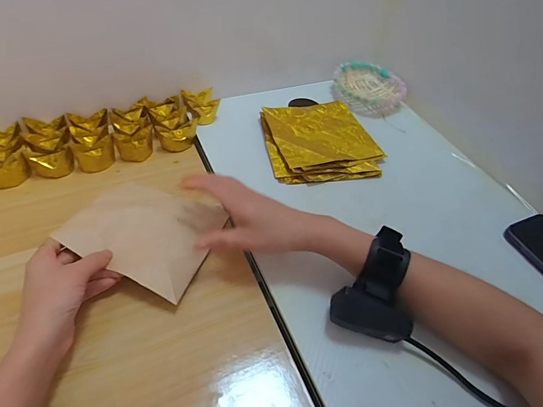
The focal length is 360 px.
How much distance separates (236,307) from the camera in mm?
395

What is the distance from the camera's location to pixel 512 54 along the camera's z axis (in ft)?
1.180

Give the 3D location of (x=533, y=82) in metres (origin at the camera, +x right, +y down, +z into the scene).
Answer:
(0.239, -0.113, 0.341)

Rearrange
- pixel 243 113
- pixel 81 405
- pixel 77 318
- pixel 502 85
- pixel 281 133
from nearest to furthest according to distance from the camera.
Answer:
pixel 81 405, pixel 77 318, pixel 502 85, pixel 281 133, pixel 243 113

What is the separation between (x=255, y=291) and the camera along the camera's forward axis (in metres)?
0.405

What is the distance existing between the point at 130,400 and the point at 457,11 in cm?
55.2

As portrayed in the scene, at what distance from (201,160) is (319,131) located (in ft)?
0.618

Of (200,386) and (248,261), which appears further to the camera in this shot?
(248,261)

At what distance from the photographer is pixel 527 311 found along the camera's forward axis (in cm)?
34.4

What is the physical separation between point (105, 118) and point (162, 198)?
174 millimetres

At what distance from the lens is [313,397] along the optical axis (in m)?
0.344

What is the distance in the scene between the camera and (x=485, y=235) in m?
0.512

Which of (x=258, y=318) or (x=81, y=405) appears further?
(x=258, y=318)

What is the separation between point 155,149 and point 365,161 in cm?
30.7

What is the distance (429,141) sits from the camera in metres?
0.577

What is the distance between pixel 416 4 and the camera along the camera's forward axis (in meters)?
0.531

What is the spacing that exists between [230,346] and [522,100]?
1.248 ft

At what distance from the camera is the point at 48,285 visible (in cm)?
32.0

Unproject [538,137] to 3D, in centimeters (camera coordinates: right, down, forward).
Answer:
(27.9, -7.2, 39.7)

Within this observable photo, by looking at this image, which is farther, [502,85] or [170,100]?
[170,100]

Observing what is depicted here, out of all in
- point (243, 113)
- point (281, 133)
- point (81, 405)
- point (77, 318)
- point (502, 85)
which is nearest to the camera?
point (81, 405)

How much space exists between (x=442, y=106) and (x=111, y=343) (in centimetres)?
52.8

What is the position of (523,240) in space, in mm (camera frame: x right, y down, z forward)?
(294, 40, 457)
